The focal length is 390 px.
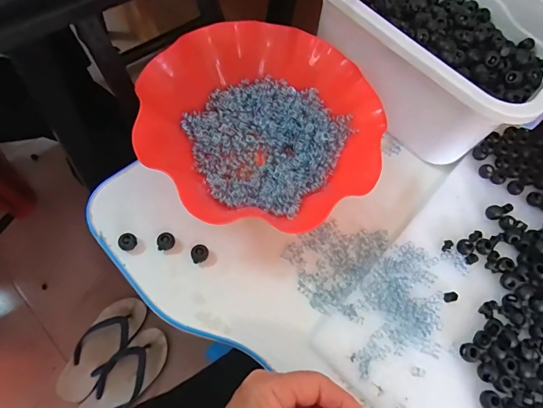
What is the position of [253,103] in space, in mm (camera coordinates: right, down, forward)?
(-20, -108, 421)

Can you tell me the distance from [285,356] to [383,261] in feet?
0.41

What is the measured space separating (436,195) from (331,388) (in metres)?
0.23

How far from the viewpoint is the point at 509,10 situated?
429mm

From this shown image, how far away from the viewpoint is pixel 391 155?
43.6cm

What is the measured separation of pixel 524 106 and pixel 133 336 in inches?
34.18

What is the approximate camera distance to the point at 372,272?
362 mm

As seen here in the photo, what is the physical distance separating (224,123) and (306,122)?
0.279 feet

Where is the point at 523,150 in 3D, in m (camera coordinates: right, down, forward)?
(0.281, -0.059, 0.438)

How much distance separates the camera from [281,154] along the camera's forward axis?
0.40 m

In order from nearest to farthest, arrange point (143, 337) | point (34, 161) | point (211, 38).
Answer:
point (211, 38) → point (143, 337) → point (34, 161)

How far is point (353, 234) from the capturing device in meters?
0.39

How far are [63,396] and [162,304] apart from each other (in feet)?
2.30

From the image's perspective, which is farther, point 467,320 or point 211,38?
point 211,38

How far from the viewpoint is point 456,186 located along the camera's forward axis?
1.364 feet

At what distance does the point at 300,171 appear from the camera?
38.4cm

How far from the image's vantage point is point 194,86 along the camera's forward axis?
40.0 centimetres

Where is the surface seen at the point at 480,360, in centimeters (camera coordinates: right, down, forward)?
(18.0, 13.5, 33.7)

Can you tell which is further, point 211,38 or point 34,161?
point 34,161

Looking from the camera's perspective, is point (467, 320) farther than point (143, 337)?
No

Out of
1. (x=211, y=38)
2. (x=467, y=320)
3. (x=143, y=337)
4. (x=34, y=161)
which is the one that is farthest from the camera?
(x=34, y=161)

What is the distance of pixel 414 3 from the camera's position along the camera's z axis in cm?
40.0

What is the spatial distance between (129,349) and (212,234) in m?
0.64
